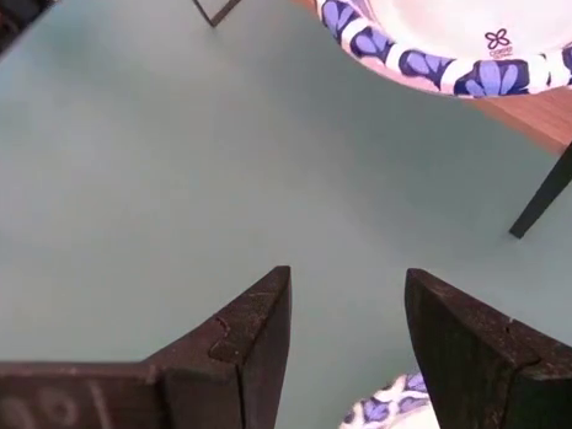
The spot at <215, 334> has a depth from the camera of 2.6 in.
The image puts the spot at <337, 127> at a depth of 15.4 in.
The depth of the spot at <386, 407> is 10.8 in.
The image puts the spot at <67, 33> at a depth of 22.8 in.
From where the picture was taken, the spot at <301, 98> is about 16.5 in away.
